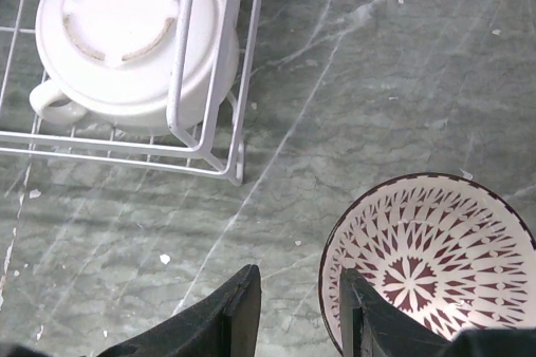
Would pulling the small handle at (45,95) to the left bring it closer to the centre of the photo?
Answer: no
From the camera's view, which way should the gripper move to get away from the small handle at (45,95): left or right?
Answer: right
